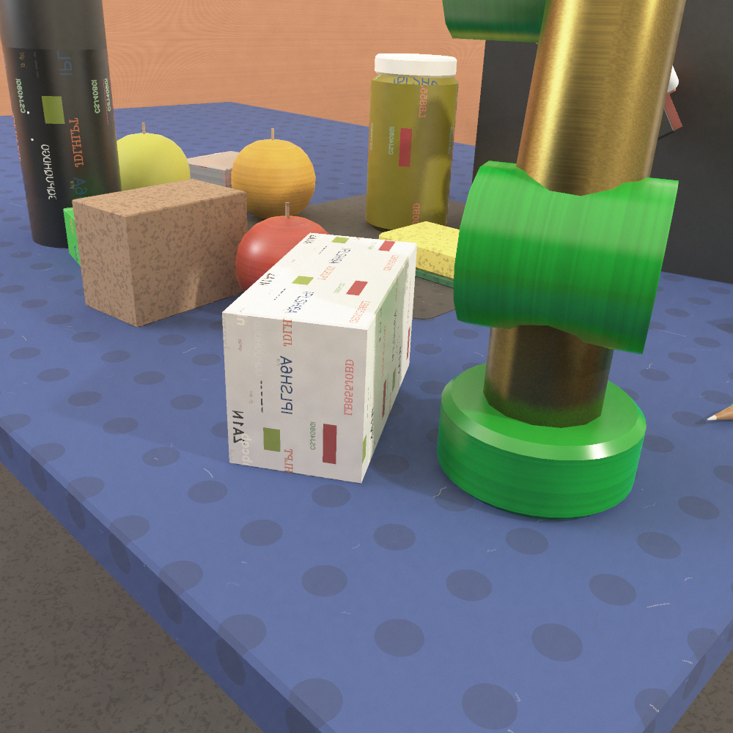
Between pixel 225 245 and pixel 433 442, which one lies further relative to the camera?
pixel 225 245

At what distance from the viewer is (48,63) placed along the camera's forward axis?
0.553m

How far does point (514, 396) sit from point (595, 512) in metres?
0.057

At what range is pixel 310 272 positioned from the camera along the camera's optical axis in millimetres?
351

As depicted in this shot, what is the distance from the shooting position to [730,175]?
0.564 m

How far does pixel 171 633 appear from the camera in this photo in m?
0.277

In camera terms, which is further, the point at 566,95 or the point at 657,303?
the point at 657,303

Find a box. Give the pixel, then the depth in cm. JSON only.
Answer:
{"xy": [319, 355], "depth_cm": 30.2}

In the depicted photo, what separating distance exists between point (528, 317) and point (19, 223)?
0.549 m

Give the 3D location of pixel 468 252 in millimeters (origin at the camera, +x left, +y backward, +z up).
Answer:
(-38, -281, 43)

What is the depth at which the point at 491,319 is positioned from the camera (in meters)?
0.296

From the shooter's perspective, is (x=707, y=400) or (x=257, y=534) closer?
(x=257, y=534)

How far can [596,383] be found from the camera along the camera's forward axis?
0.989 ft

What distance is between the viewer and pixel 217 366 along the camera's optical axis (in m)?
0.425

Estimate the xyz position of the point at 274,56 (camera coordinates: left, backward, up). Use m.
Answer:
(0.425, -3.473, 1.436)

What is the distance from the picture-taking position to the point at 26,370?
411mm

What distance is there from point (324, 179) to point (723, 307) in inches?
19.80

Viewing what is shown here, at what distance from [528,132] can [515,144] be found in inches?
14.44
